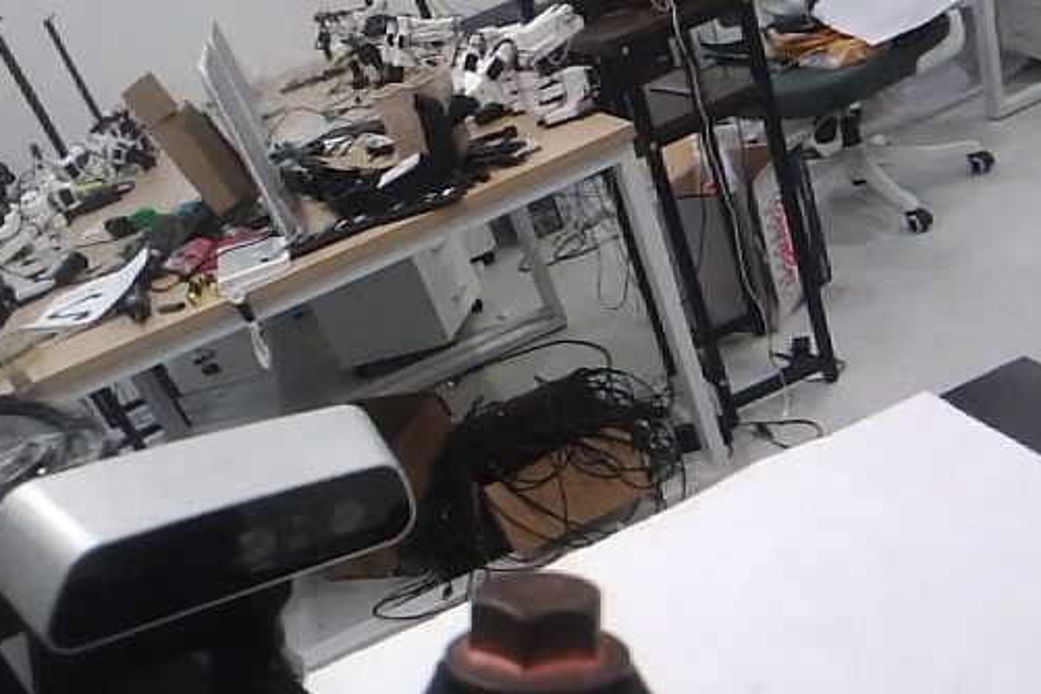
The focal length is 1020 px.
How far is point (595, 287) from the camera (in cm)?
313.8
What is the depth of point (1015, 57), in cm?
339.9
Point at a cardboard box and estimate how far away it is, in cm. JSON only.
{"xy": [181, 129], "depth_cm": 195.9}
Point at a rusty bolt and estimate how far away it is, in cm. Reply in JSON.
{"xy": [537, 618], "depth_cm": 10.3}
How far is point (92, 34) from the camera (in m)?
3.887
